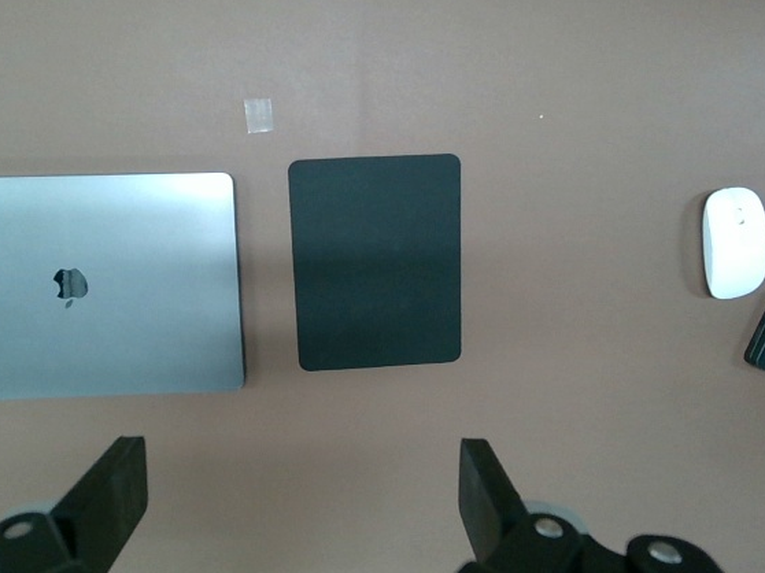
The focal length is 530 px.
Measure the sideways offset of the closed silver laptop from the jaws.

Approximately 0.234 m to the left.

Give me the range from the camera to the closed silver laptop.

The closed silver laptop sits about 0.490 m away.

